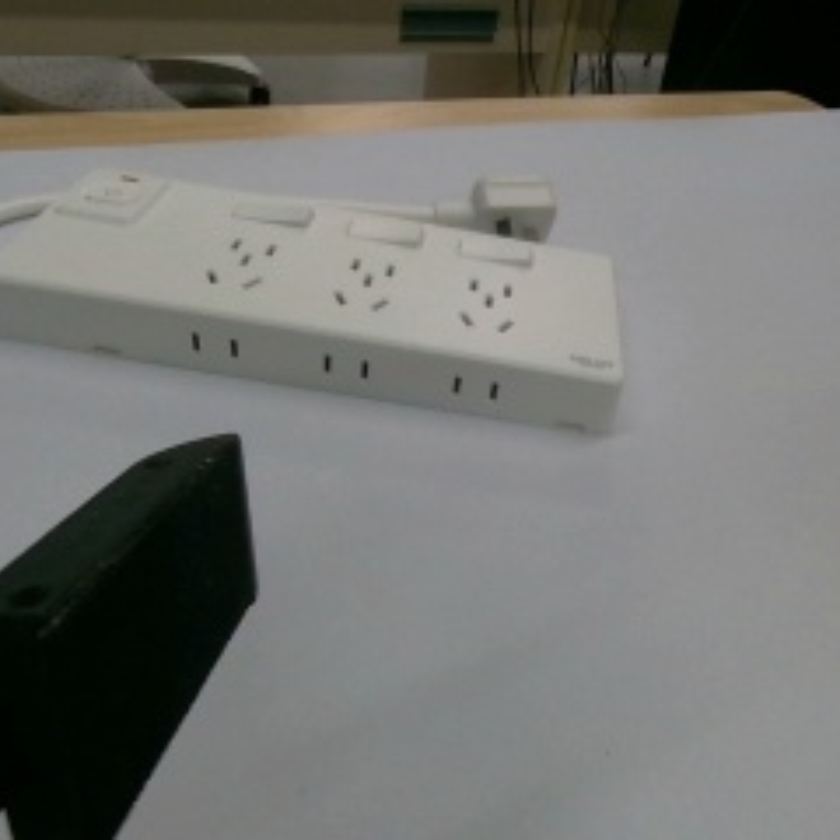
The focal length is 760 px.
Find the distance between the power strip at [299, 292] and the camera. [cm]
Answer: 26.1 centimetres from the camera.
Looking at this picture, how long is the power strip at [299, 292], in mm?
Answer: I make the power strip at [299, 292] about 210 millimetres.
